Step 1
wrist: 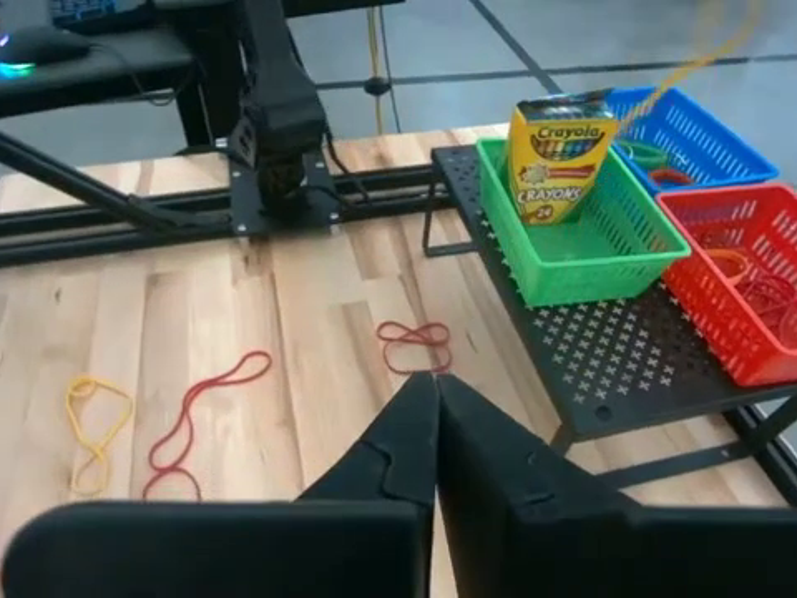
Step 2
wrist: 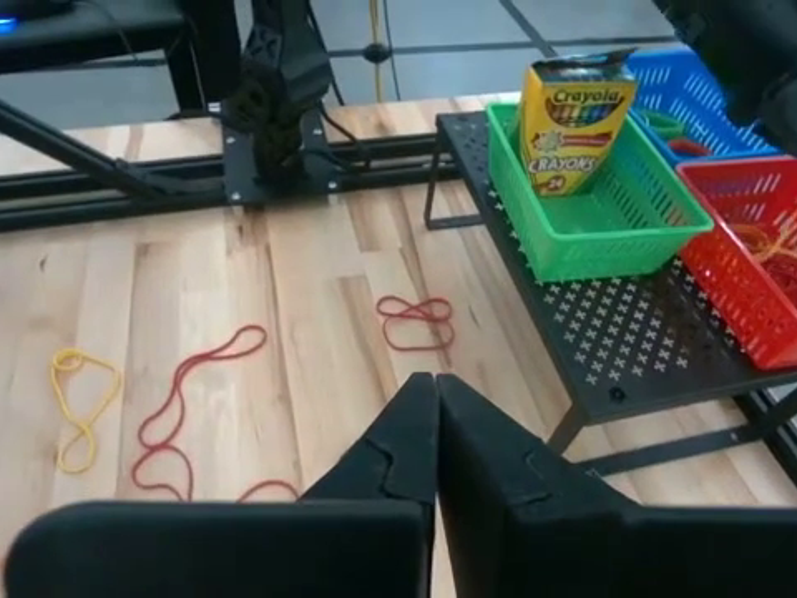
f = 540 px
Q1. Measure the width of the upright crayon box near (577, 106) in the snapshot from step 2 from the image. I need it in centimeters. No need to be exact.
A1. 7 centimeters.

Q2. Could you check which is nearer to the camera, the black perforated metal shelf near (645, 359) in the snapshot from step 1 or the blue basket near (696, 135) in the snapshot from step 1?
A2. The black perforated metal shelf.

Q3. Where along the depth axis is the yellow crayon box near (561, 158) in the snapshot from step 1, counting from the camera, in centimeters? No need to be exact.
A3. 41 centimeters.

